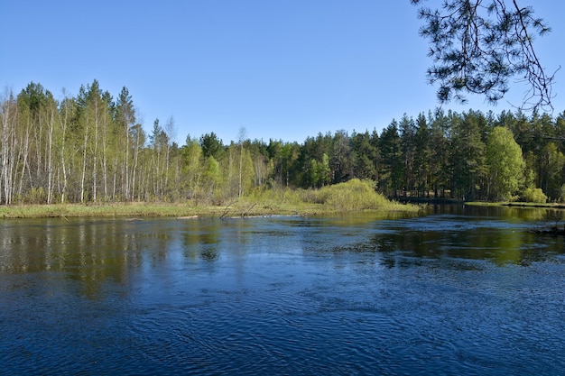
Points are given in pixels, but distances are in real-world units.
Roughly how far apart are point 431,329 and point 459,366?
1759mm

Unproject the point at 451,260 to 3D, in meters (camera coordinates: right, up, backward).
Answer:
(6.67, -2.84, -17.31)

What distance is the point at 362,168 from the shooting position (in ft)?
255

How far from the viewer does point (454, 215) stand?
147 ft

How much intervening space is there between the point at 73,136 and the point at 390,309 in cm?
4393

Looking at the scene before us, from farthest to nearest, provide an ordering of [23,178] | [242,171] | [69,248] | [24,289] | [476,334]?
[242,171]
[23,178]
[69,248]
[24,289]
[476,334]

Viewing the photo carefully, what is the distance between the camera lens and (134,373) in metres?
7.02

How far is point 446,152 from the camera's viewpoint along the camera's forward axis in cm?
7738

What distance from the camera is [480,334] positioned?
8.84 m

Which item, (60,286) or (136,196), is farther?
(136,196)

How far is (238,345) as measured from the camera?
26.9 feet

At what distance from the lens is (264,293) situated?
11.9 m

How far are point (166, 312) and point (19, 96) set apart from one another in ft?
190

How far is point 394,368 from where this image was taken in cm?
732

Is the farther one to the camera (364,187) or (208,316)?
(364,187)

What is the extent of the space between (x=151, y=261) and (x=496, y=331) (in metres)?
11.7

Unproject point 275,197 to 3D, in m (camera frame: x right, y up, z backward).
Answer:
(-0.79, -1.17, -51.56)

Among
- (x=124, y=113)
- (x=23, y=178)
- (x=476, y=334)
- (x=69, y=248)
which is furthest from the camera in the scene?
(x=124, y=113)

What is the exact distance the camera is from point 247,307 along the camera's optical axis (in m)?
10.6

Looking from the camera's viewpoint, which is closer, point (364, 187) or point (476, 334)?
point (476, 334)

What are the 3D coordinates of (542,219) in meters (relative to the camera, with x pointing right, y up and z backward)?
(22.15, -2.69, -37.38)

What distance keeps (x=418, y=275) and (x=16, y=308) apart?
11390 mm

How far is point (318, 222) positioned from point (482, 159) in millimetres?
46598
